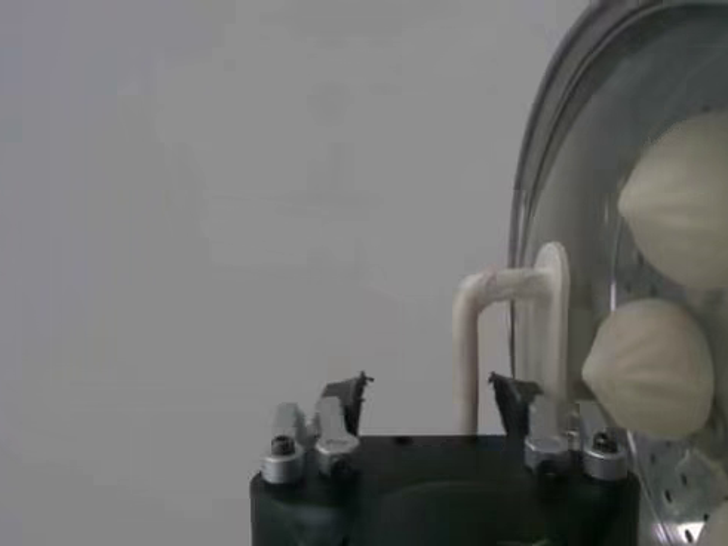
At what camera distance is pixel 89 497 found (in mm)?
529

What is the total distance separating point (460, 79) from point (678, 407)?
0.478m

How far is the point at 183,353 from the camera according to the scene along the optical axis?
0.541 m

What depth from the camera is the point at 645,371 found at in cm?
23.8

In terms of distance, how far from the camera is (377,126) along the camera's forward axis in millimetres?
591

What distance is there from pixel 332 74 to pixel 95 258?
0.344 m

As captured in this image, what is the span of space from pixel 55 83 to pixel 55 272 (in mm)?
219

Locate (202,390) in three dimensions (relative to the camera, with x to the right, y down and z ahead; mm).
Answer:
(-172, 126, 536)

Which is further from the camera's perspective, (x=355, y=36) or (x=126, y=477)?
(x=355, y=36)

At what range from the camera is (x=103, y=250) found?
55.6cm

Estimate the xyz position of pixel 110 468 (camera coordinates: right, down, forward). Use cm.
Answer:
(-26.7, 20.6, 53.3)

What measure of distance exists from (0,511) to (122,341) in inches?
8.14

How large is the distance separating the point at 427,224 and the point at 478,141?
120mm

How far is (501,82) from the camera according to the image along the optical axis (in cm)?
59.3

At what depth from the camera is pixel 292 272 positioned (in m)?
0.567

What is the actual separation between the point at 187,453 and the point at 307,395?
0.450 ft

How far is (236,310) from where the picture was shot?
1.820 feet

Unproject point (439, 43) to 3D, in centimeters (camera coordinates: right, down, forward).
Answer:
(9.5, -28.4, 60.5)

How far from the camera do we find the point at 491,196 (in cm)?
57.3
